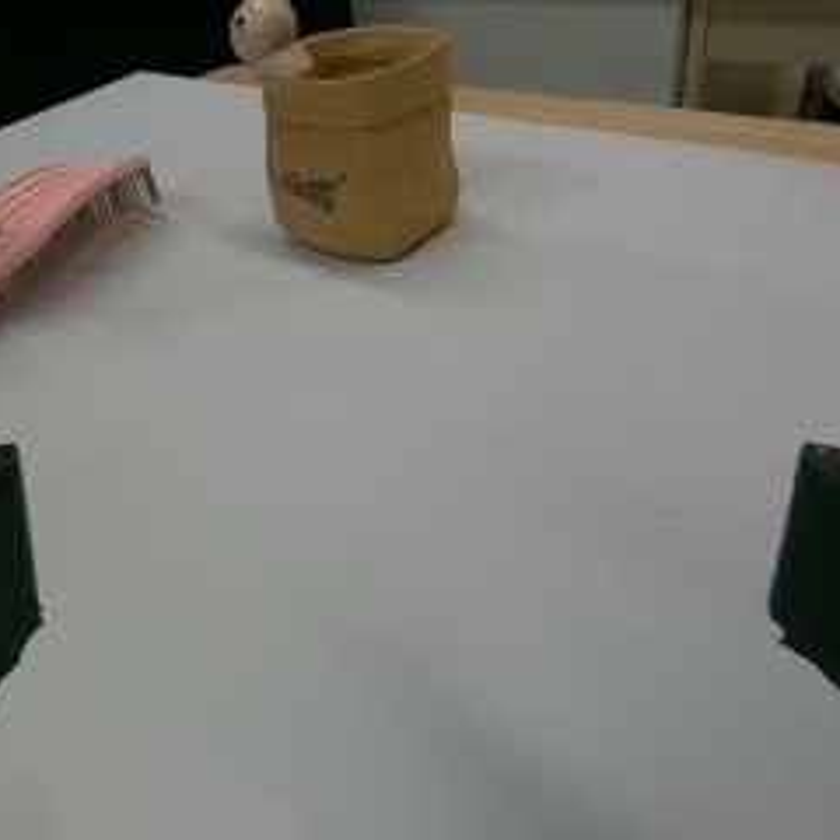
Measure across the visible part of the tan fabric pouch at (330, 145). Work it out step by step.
True span ≈ 7.6 cm
Endpoints: (266, 149), (448, 140)
Span in pixels = √((448 - 266)² + (149 - 140)²) = 182 px
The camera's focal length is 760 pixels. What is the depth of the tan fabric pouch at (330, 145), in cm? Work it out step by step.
Depth = focal length × true span / span in pixels = 760 × 7.6 / 182 = 31.7 cm
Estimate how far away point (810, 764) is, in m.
0.143
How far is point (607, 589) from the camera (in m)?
0.180
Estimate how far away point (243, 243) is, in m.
0.362
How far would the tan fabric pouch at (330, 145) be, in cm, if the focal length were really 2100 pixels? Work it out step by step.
Depth = focal length × true span / span in pixels = 2100 × 7.6 / 182 = 87.7 cm
